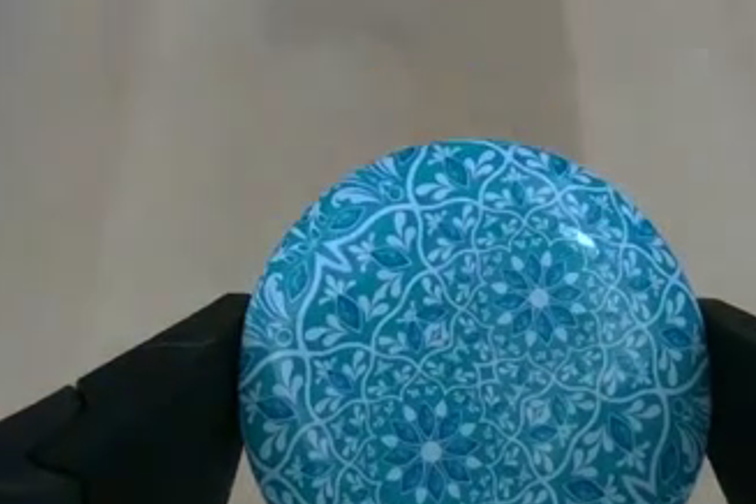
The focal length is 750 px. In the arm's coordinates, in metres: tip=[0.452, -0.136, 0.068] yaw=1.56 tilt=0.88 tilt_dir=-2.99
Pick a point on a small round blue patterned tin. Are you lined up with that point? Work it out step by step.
Small round blue patterned tin: pixel (477, 391)
Spot straight below the gripper: (469, 330)
Gap right in the image ≈ 0.002 m
Gap up in the image ≈ -0.012 m
Image right, in the arm's axes = (cos(yaw), sin(yaw)) = (cos(1.56), sin(1.56)) = (0.011, 1.000)
Image up, in the arm's axes = (-sin(yaw), cos(yaw)) = (-1.000, 0.011)
Move = gap right * image right + gap up * image up = 0.002 * (0.011, 1.000) + (-0.012) * (-1.000, 0.011) = (0.012, 0.002) m
Target = tip + move = (0.452, -0.136) + (0.012, 0.002) = (0.464, -0.134) m
Distance to move = sqrt(0.012^2 + 0.002^2) = 0.012 m
Lined up (within 0.02 m)? 0.012 < 0.02, so yes
